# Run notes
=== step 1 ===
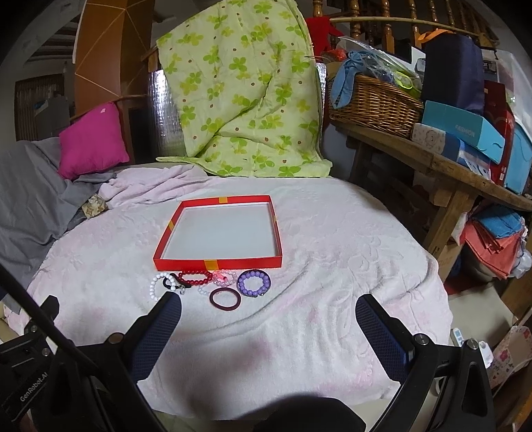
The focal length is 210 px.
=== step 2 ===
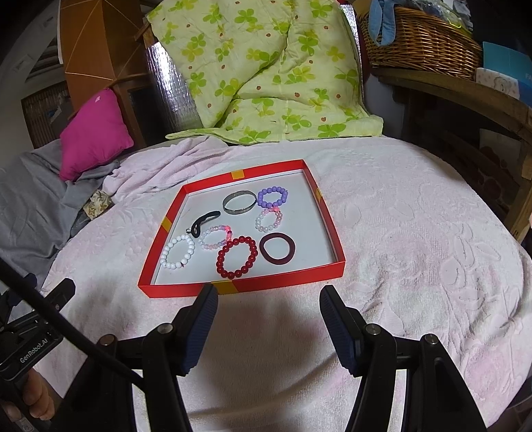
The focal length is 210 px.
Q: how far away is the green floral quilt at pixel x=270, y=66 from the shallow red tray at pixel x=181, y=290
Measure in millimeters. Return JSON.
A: {"result_mm": 906}
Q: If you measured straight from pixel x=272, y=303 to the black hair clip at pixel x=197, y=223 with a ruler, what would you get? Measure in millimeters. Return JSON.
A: {"result_mm": 193}
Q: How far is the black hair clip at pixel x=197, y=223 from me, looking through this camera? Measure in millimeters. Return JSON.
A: {"result_mm": 342}
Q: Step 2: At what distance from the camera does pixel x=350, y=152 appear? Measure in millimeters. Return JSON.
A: {"result_mm": 511}
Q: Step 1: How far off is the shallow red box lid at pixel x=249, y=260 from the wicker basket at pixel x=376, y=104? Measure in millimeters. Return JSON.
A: {"result_mm": 751}
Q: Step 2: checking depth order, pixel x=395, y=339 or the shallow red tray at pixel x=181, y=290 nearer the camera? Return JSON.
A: {"result": "pixel x=395, y=339"}
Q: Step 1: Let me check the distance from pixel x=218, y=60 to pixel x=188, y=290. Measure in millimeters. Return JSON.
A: {"result_mm": 1102}
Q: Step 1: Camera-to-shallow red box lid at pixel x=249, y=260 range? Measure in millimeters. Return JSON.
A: {"result_mm": 399}
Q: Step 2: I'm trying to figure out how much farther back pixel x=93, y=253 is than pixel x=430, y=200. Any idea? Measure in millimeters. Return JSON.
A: {"result_mm": 59}
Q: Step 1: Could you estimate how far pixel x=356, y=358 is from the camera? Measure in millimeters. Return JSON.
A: {"result_mm": 253}
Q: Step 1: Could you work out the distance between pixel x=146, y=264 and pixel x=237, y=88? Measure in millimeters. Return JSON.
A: {"result_mm": 925}
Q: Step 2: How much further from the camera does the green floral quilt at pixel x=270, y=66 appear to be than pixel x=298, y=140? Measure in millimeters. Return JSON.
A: {"result_mm": 111}
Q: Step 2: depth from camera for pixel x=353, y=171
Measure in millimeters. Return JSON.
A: {"result_mm": 423}
